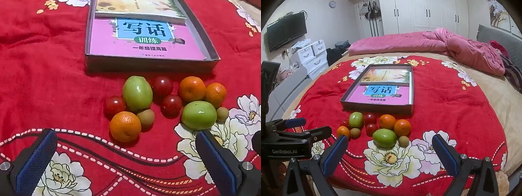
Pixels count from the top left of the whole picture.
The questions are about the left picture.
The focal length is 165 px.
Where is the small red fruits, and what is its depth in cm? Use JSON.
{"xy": [170, 105], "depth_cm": 22.5}
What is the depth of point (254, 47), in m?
0.34
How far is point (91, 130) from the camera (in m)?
0.20
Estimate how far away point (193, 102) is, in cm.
22.4
